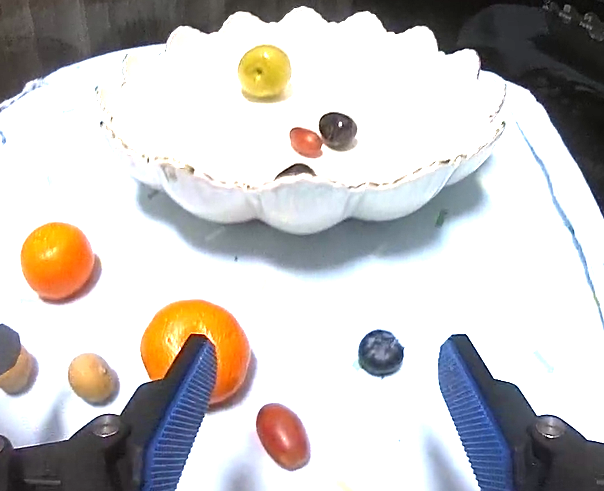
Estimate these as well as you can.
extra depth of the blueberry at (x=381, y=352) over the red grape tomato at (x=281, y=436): 3 cm.
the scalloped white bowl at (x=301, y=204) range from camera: 19 cm.
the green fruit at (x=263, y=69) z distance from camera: 34 cm.
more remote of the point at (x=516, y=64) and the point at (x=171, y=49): The point at (x=516, y=64).
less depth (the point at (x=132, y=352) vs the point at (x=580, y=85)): The point at (x=132, y=352).
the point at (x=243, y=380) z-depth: 17 cm.
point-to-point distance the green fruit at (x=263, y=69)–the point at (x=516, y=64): 33 cm.
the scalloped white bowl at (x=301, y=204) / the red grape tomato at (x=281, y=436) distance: 10 cm.
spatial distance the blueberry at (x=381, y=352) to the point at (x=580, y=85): 41 cm.
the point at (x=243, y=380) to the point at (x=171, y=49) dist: 29 cm.
